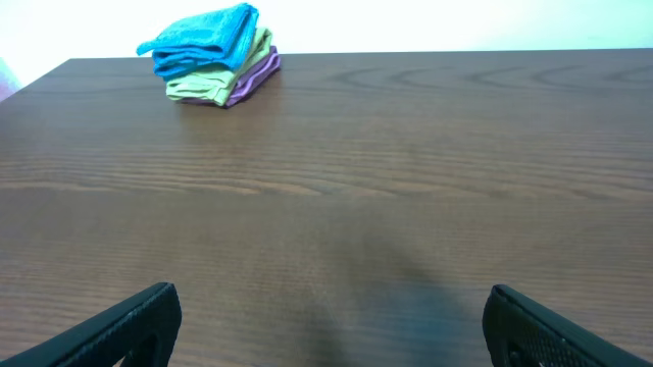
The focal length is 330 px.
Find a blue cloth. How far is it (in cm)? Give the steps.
Location: (207, 39)
Opposite edges: (153, 58), (253, 32)
Size in pixels = √((253 - 153)² + (58 - 32)²) = 103 px
Real size ≈ 13.5 cm
Distance from the camera = focal length × real size / size in pixels = 330 × 13.5 / 103 = 43.3 cm
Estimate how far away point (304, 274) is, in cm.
26.2
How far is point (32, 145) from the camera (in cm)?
41.7
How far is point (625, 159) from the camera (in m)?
0.343
